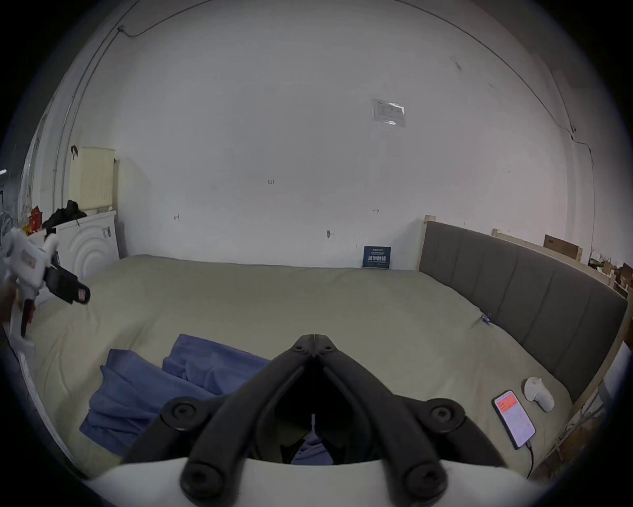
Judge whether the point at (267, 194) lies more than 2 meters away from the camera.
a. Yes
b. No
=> b
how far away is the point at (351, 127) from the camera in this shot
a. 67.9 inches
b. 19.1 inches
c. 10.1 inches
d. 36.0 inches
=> d
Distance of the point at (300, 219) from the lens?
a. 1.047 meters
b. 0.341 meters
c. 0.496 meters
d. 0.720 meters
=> a
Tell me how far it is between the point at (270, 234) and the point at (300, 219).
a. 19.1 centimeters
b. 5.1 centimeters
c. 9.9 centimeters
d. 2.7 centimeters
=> a
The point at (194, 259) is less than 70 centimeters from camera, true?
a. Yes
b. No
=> b
